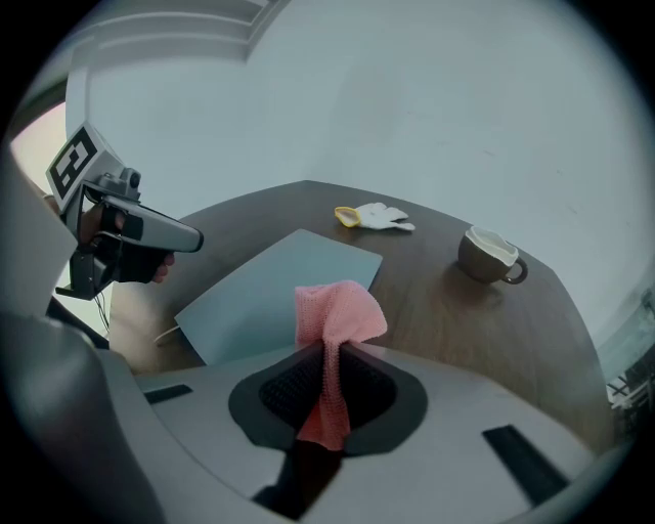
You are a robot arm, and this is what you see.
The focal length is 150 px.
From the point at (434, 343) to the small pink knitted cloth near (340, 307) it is 11.3 centimeters.
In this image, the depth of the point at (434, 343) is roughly 13.2 centimeters.
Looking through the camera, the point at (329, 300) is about 11.6 centimeters away.
